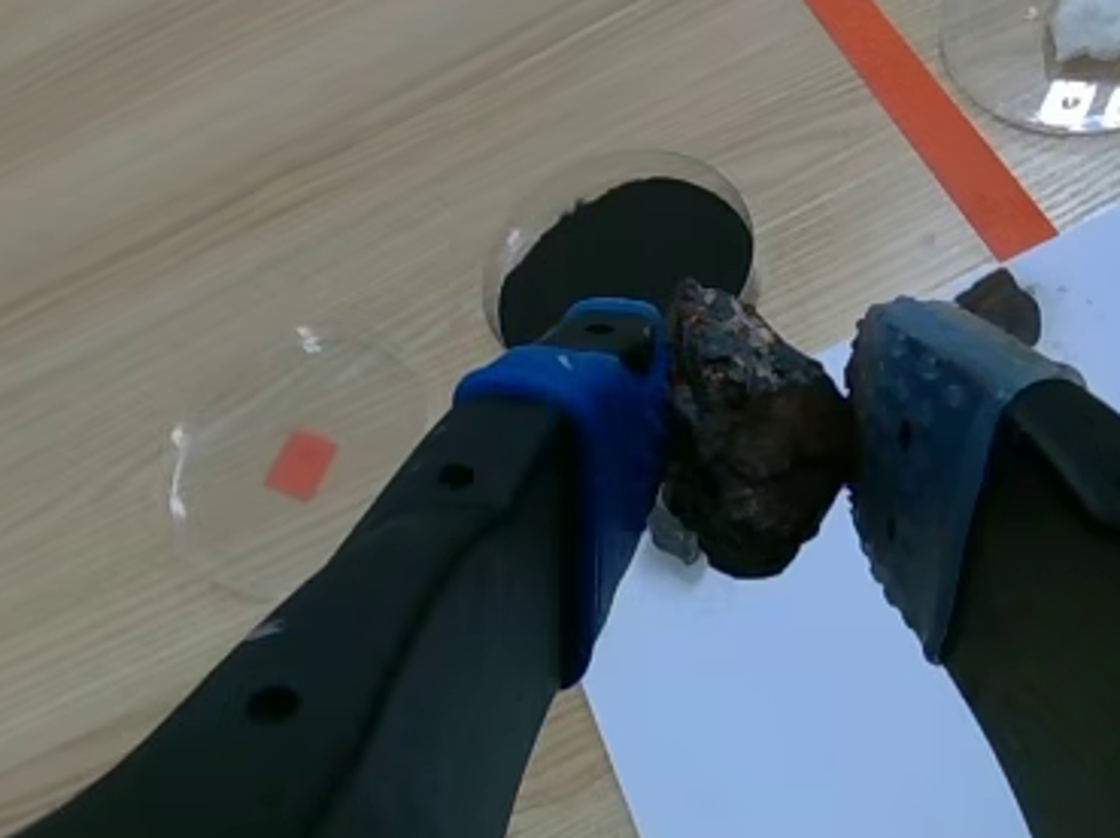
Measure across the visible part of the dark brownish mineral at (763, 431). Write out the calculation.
Real size ≈ 2.2 cm
Endpoints: (669, 427), (854, 436)
Apparent size = √((854 - 669)² + (436 - 427)²) = 185 px
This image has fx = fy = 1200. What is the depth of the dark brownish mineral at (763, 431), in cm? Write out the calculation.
Distance = focal length · real size / apparent size = 1200 · 2.2 / 185 = 14.3 cm
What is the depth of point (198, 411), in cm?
39.5
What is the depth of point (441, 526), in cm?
9.4
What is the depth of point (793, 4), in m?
0.426
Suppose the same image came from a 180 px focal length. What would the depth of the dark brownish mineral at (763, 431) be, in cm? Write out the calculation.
Distance = focal length · real size / apparent size = 180 · 2.2 / 185 = 2.1 cm
